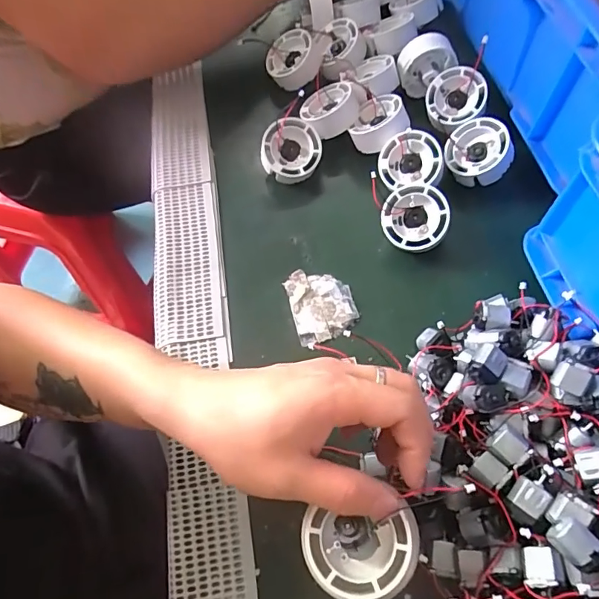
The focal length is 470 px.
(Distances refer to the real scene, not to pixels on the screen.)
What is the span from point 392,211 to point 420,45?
6.84 inches

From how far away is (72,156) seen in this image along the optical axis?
0.63m

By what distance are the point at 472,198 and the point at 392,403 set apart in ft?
0.87

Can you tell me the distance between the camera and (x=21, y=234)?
2.671 feet

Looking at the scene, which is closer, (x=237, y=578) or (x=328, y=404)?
(x=328, y=404)

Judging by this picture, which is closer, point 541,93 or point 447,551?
point 447,551

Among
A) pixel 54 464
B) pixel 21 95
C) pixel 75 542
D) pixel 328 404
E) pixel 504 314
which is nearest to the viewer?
pixel 328 404

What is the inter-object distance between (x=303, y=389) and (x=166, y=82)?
0.41 m

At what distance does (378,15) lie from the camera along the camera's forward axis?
52.0 centimetres

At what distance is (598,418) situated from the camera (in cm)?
28.2

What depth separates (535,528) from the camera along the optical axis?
0.815 feet

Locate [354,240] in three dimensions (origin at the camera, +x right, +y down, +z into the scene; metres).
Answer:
(0.049, -0.053, 0.418)

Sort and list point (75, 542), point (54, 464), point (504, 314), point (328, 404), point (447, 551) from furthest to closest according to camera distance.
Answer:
point (54, 464), point (75, 542), point (504, 314), point (447, 551), point (328, 404)

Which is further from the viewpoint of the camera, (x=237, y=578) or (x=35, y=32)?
(x=35, y=32)

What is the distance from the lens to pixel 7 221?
795 millimetres

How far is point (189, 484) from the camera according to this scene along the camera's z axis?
33.5 cm

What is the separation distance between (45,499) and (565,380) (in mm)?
414

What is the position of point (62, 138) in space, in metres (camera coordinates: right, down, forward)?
(-0.313, -0.212, 0.618)

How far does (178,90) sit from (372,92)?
0.21 meters

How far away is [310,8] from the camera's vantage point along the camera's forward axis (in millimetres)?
492

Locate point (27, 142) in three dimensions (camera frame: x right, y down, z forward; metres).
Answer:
(-0.356, -0.206, 0.615)

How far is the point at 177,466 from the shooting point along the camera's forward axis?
339mm

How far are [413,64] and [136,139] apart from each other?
36.5 cm
